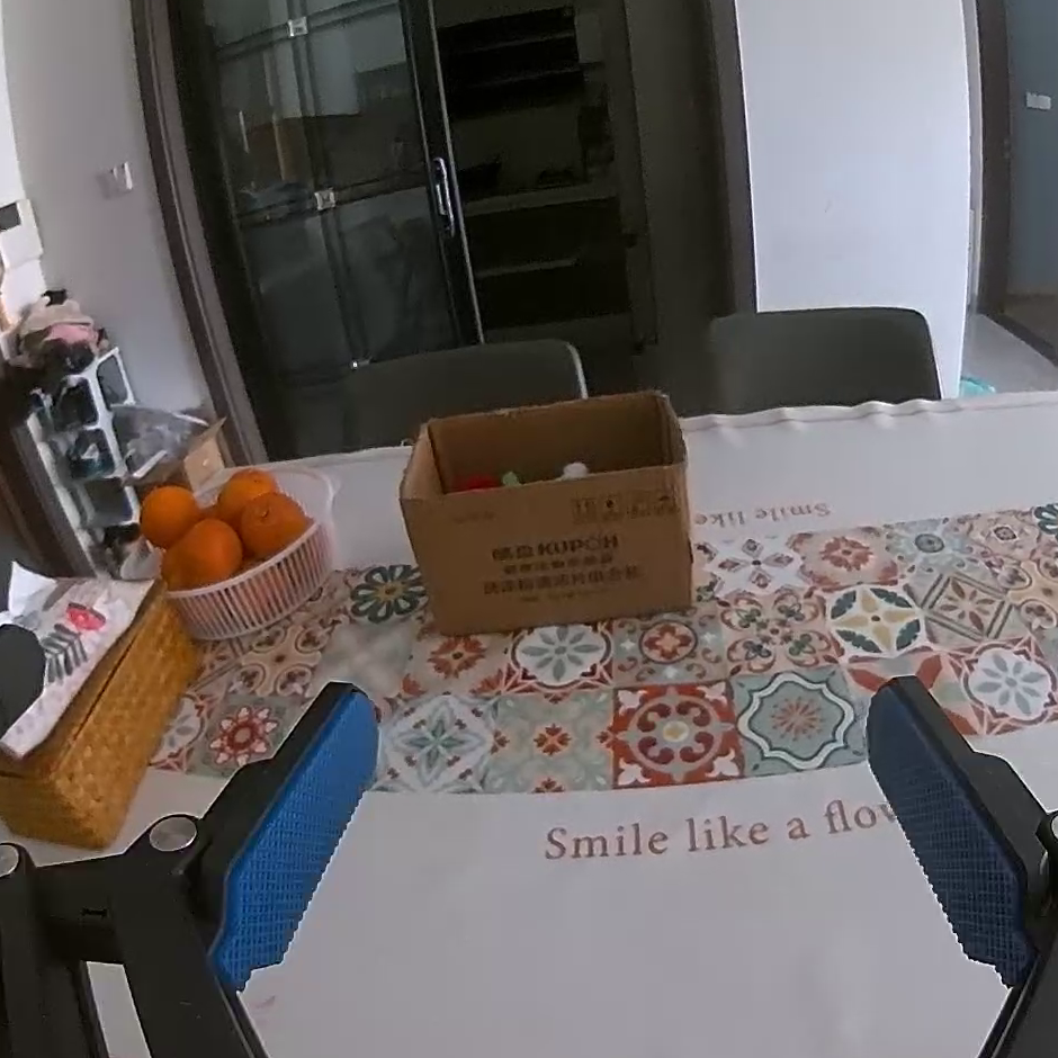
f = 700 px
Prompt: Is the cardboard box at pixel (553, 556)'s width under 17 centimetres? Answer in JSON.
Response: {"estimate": false}

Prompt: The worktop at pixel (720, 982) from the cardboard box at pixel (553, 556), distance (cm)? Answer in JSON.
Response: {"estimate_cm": 35.8}

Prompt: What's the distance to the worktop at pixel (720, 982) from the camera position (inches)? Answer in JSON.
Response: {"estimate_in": 12.9}

